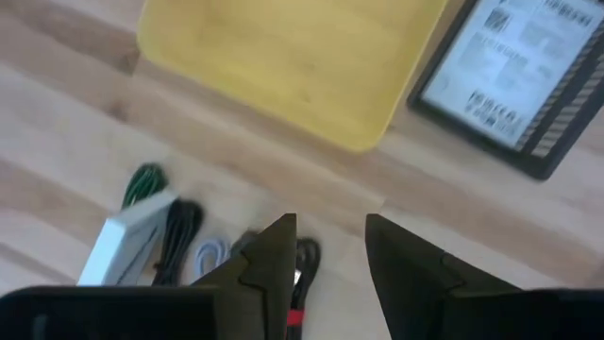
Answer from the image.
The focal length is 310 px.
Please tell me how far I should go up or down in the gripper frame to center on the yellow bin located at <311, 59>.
It's 5.3 cm up.
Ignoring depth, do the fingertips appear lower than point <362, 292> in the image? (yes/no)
No.
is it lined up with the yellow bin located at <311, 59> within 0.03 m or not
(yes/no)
No.
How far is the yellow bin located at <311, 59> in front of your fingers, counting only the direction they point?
19.0 cm more.
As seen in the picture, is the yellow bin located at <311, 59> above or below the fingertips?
The yellow bin located at <311, 59> appears above the fingertips in the picture.
